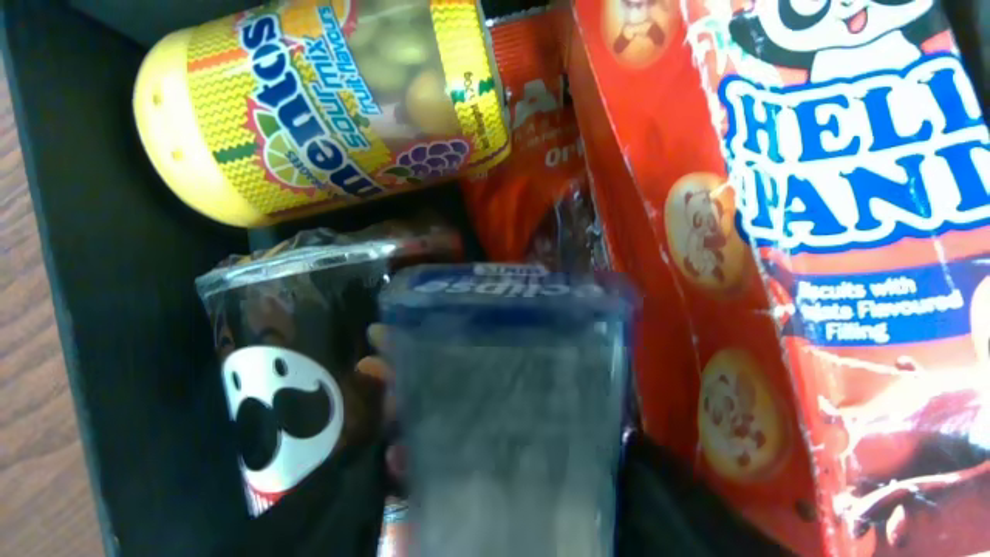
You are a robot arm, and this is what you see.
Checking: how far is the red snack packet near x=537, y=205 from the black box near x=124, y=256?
About 0.10 meters
